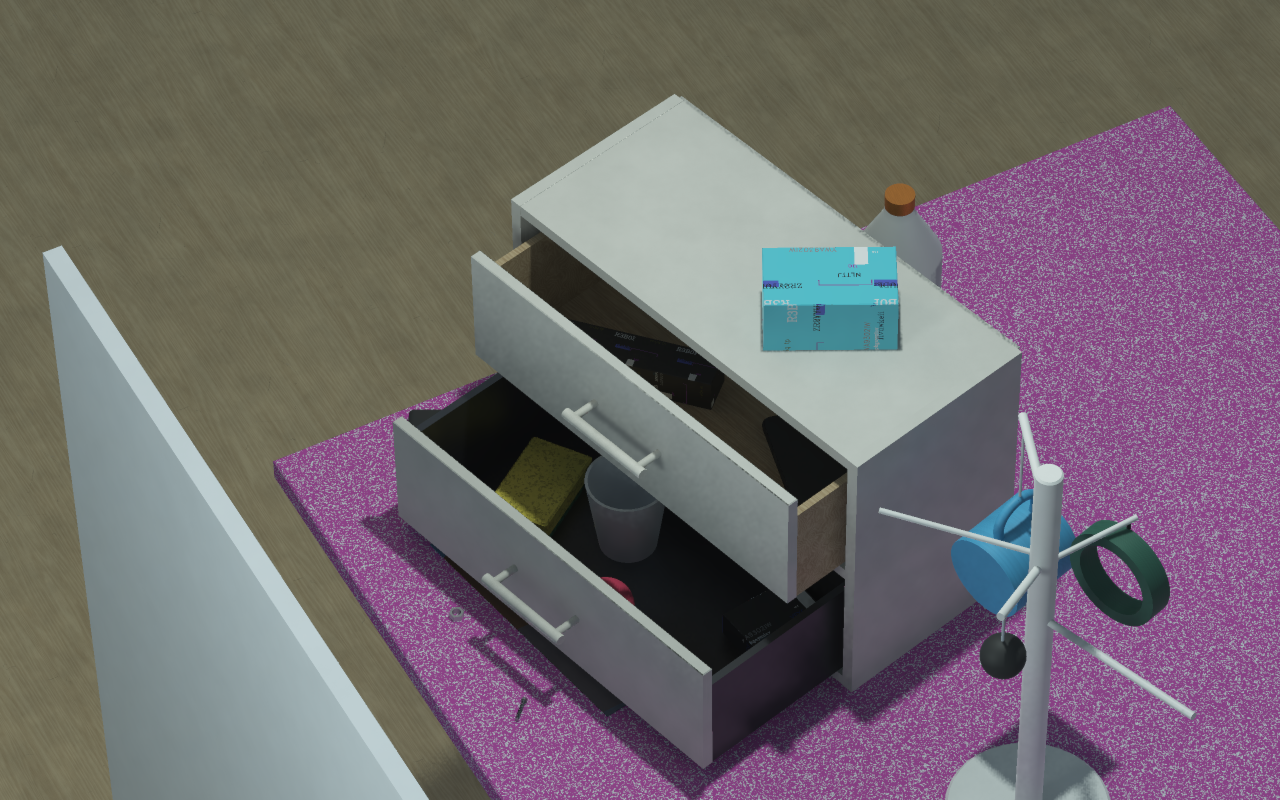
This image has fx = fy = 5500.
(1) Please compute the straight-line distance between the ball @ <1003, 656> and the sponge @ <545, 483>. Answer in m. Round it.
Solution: From the ball @ <1003, 656> to the sponge @ <545, 483> it is 0.7 m.
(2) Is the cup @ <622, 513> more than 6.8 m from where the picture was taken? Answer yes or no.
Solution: no
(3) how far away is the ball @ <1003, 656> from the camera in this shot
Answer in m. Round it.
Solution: The camera is separated from the ball @ <1003, 656> by 5.0 m.
